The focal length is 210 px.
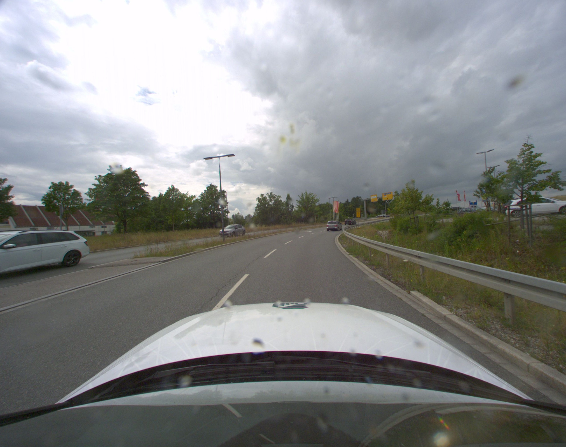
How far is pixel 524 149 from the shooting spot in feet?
31.2

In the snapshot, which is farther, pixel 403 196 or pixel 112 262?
pixel 403 196

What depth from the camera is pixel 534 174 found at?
30.8 feet

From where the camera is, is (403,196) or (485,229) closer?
(485,229)

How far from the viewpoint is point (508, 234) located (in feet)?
33.6

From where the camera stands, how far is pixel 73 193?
88.2 ft

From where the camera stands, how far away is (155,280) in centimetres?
575

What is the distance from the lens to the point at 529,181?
9164 millimetres

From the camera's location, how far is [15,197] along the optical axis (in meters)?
28.3

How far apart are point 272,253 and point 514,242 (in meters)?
11.6

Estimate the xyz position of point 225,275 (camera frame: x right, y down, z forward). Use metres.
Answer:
(-1.82, 1.55, 6.26)

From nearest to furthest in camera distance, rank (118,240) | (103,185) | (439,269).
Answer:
(439,269) → (118,240) → (103,185)

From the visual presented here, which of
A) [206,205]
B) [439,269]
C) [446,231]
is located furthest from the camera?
[206,205]

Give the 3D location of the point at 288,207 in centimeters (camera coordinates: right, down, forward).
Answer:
(44, -330, 4901)

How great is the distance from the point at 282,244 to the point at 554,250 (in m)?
12.4

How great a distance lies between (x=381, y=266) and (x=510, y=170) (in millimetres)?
7791

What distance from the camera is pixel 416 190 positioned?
20084 millimetres

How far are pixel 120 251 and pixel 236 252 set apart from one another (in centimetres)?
809

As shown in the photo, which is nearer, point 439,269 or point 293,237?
point 439,269

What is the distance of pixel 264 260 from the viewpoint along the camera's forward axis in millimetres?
8532

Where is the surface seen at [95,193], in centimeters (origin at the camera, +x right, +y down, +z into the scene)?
(-2873, -422, 3180)

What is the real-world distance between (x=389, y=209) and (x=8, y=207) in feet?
168

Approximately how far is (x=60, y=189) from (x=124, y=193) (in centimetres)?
737
